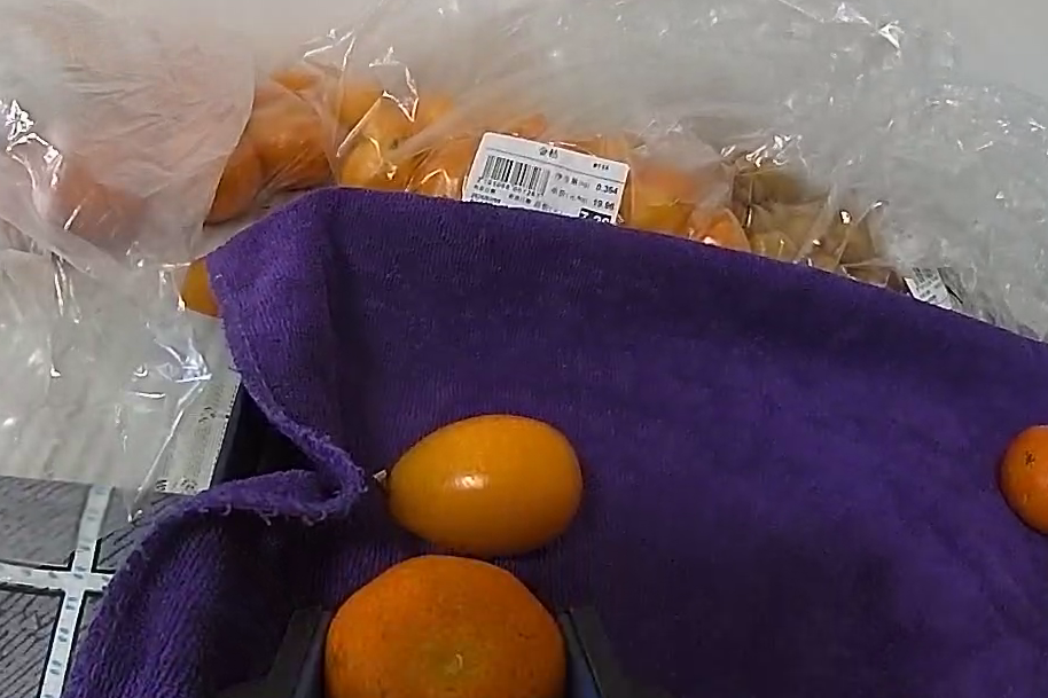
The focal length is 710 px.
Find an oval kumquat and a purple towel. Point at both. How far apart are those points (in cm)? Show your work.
Oval kumquat: at (487, 485), depth ≈ 14.5 cm
Purple towel: at (743, 385), depth ≈ 21.7 cm
Gap across the image ≈ 9.4 cm
Depth gap = 21.7 - 14.5 = 7.2 cm
Distance = √(gap across the image² + depth gap²) = √(9.4² + 7.2²) = 11.8 cm
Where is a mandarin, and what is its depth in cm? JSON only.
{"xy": [445, 680], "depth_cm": 9.6}
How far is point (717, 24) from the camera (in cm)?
25.4
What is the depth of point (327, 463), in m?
0.133
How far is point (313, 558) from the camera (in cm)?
14.2
